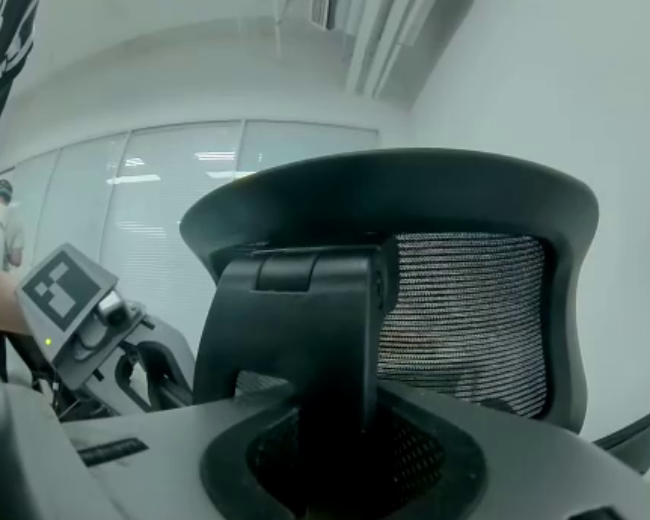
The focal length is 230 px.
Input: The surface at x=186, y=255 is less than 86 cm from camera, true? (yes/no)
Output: no
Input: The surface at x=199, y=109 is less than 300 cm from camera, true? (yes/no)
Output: yes
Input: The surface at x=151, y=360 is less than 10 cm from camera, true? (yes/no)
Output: no
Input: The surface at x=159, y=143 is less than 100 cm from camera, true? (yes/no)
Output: no
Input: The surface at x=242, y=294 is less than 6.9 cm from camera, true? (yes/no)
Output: no
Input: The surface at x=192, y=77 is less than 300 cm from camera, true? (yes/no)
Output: yes
